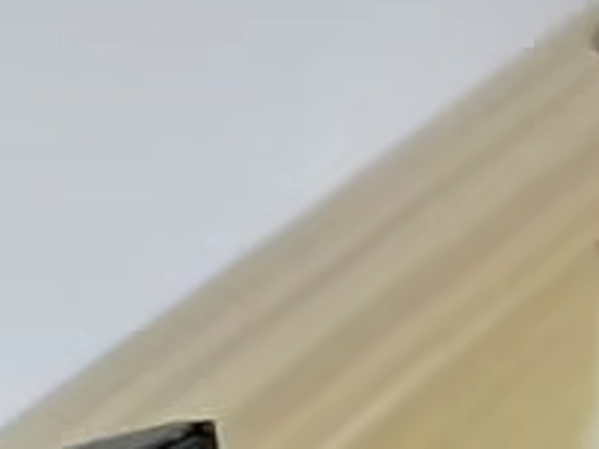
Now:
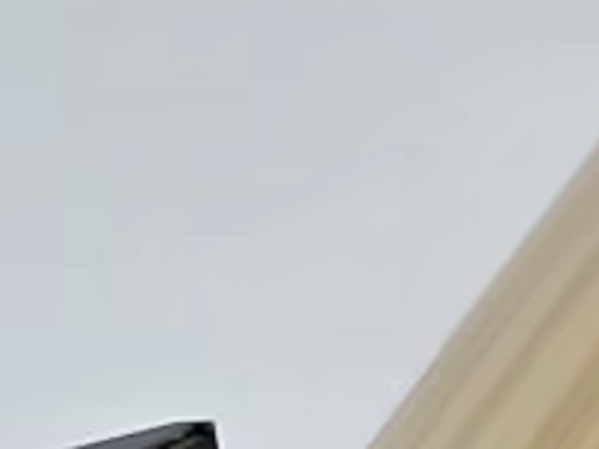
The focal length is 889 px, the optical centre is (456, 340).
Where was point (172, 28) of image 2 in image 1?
out of view
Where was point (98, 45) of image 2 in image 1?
out of view
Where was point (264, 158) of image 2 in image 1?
out of view
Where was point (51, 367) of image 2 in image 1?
out of view
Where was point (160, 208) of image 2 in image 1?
out of view
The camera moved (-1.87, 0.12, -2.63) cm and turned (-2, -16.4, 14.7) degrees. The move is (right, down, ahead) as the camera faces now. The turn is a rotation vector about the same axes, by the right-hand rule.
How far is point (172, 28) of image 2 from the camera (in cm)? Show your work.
In image 1: out of view, so can't triangulate
Estimated depth ≈ 52.6 cm
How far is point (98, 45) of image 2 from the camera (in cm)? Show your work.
In image 1: out of view, so can't triangulate
Estimated depth ≈ 51.7 cm
